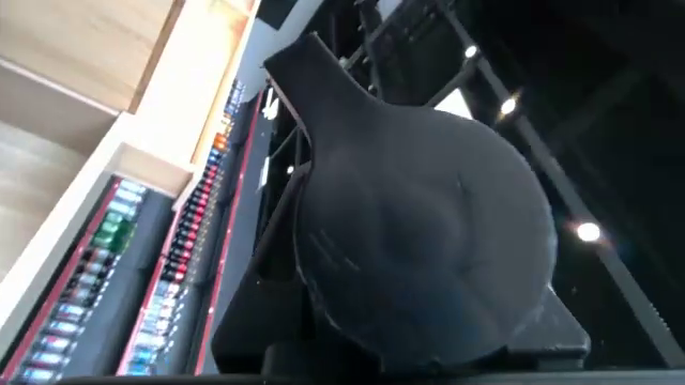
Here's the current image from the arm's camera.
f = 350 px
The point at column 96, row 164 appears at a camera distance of 624mm.
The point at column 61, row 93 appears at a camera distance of 686mm.
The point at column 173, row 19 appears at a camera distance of 615mm.
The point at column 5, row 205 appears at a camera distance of 632mm.
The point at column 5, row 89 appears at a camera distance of 668mm.
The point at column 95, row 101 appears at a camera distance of 711mm.
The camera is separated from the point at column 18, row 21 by 602mm.
